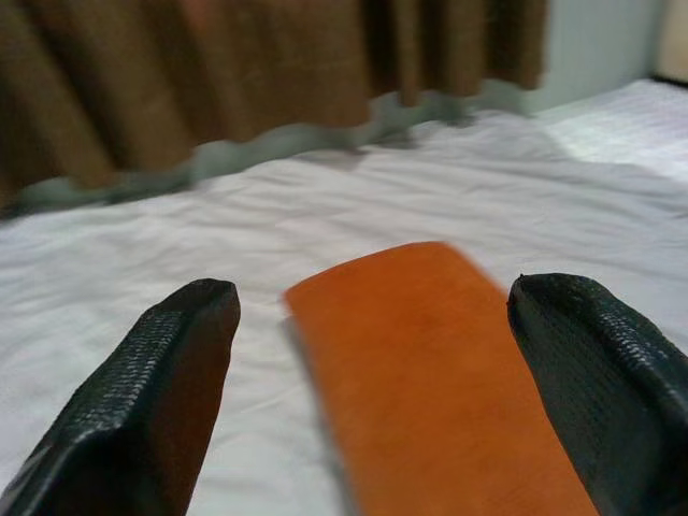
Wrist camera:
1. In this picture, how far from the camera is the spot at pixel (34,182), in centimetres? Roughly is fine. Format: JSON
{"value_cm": 84}
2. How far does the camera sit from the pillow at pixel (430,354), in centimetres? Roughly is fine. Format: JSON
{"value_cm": 35}
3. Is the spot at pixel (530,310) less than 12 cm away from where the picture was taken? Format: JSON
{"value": true}
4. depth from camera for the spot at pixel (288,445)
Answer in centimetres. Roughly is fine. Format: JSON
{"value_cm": 41}
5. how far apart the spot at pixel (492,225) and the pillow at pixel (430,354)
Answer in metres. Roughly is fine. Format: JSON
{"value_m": 0.37}
